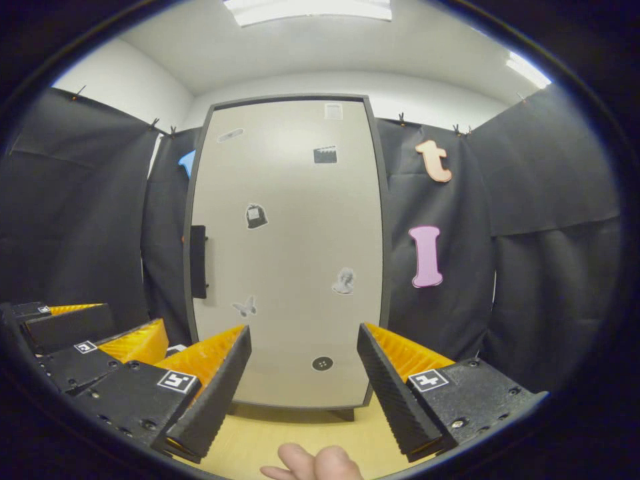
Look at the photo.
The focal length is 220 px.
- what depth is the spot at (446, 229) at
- 91.5 cm, roughly.
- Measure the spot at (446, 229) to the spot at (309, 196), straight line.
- The distance is about 83.3 cm.
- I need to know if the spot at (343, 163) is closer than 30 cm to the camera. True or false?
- False
